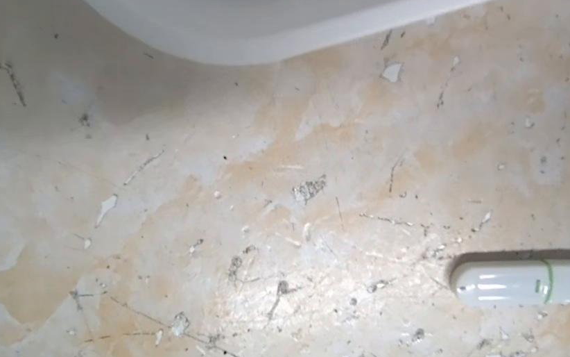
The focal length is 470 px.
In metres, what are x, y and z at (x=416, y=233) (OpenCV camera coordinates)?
(0.054, 0.021, 0.190)

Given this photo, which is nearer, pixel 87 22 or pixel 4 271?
pixel 87 22

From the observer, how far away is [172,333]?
7.91 inches

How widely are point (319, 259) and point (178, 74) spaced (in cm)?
8.8

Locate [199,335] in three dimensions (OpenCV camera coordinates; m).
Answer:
(-0.036, 0.062, 0.201)

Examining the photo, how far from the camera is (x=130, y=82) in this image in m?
0.176

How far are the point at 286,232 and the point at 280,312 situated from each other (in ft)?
0.111

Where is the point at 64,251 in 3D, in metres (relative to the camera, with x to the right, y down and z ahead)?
(-0.088, 0.027, 0.192)

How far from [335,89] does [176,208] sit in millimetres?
76

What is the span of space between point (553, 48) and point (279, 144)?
0.361 ft

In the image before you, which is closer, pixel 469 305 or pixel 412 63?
pixel 412 63

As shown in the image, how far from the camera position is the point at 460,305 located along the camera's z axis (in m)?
0.198

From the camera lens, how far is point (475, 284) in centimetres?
18.8

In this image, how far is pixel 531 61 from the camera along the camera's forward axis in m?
0.173

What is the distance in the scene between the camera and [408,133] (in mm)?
180

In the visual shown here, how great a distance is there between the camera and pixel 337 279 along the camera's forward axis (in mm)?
195

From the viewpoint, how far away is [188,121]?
179 mm

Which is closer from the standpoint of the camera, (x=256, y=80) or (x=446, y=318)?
(x=256, y=80)

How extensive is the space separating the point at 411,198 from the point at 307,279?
5.3 centimetres

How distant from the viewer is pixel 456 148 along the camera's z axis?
0.595ft

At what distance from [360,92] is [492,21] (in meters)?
0.055
